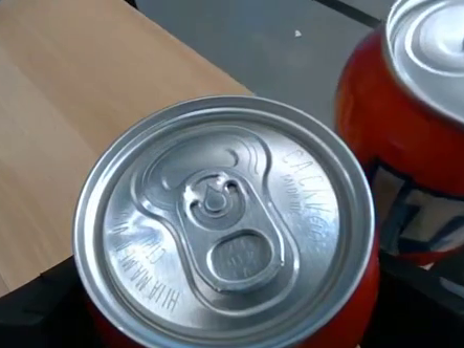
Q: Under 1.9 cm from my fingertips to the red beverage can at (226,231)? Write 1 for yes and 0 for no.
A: 0
